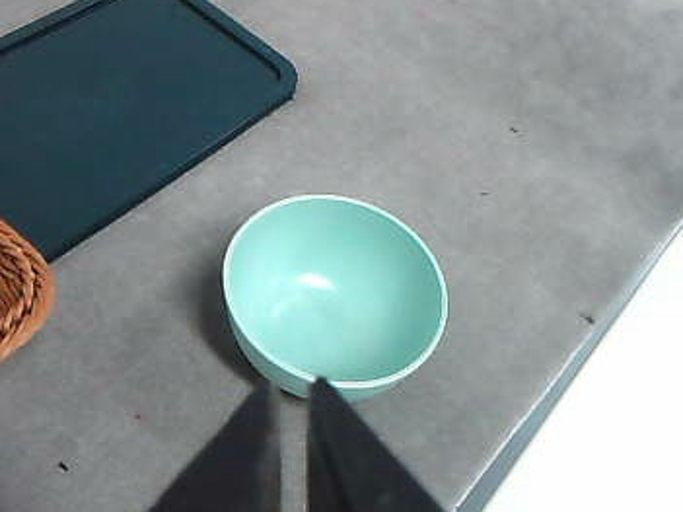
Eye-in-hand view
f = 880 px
### Camera-to-pixel x=479, y=481 range (mm)?
481 millimetres

### Camera-to-pixel x=392, y=308 range (mm)?
501 millimetres

### Camera-to-pixel x=666, y=287 range (mm)?
585 millimetres

### Camera-to-pixel x=222, y=248 range (mm)?
529 millimetres

### Camera-to-pixel x=300, y=123 range (mm)?
606 millimetres

### Camera-to-pixel x=113, y=191 range (mm)?
530 millimetres

### i need the depth for pixel x=275, y=261
(in mm)
501 millimetres

